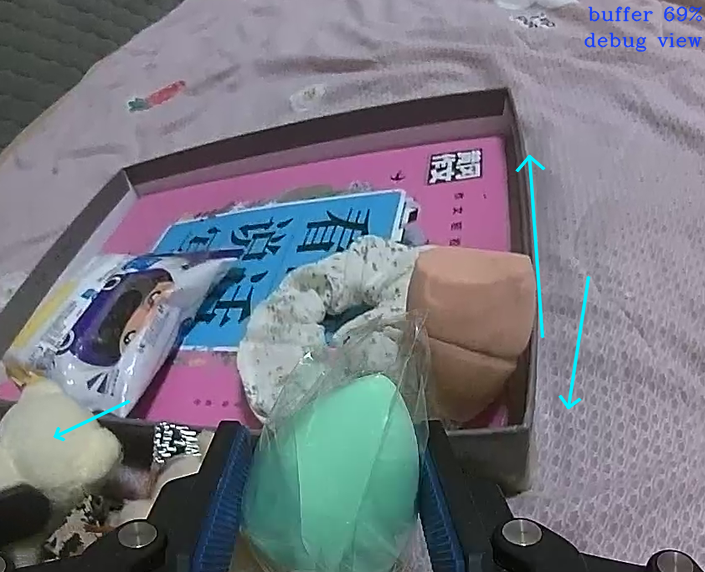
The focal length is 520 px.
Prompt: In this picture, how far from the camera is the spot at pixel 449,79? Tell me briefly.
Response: The depth of the spot at pixel 449,79 is 359 millimetres.

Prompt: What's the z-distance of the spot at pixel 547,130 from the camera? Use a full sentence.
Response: The spot at pixel 547,130 is at a depth of 283 millimetres.

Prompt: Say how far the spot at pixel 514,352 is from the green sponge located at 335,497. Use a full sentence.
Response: The direct distance between the spot at pixel 514,352 and the green sponge located at 335,497 works out to 71 millimetres.

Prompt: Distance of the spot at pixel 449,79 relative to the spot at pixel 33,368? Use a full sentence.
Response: Taking depth into account, the spot at pixel 33,368 and the spot at pixel 449,79 are 336 millimetres apart.

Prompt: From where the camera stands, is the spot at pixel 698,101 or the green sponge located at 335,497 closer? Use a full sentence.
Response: Comparing how far the spot at pixel 698,101 and the green sponge located at 335,497 are from the camera, the nearer is the green sponge located at 335,497.

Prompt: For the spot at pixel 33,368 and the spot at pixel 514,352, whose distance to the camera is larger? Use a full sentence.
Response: Given the spot at pixel 33,368 and the spot at pixel 514,352, the farther one from the lens is the spot at pixel 33,368.

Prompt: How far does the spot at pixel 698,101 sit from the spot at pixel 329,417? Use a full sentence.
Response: A string stretched from the spot at pixel 329,417 to the spot at pixel 698,101 would measure 311 millimetres.

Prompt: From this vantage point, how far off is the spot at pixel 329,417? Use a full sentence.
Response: From the viewpoint of this photo, the spot at pixel 329,417 is 104 millimetres away.

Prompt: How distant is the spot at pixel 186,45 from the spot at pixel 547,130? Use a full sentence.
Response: The Euclidean distance from the spot at pixel 547,130 to the spot at pixel 186,45 measures 554 millimetres.

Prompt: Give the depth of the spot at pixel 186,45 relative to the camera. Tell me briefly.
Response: The spot at pixel 186,45 sits 641 millimetres from the camera.

